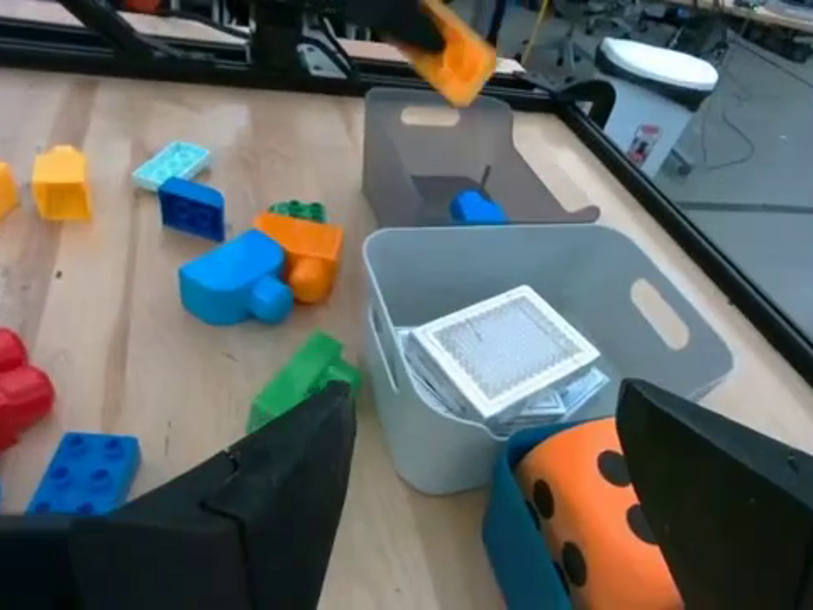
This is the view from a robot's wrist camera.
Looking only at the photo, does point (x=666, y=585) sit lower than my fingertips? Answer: Yes.
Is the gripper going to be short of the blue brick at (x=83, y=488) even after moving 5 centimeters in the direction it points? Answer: Yes
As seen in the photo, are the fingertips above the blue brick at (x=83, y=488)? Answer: Yes.
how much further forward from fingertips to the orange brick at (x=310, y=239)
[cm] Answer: It's 27.4 centimeters.
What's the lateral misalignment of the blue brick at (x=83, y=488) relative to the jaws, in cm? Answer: It's 16.3 centimeters to the left.
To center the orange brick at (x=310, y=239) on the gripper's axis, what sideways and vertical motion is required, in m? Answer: Move 0.094 meters to the left and 0.033 meters down.
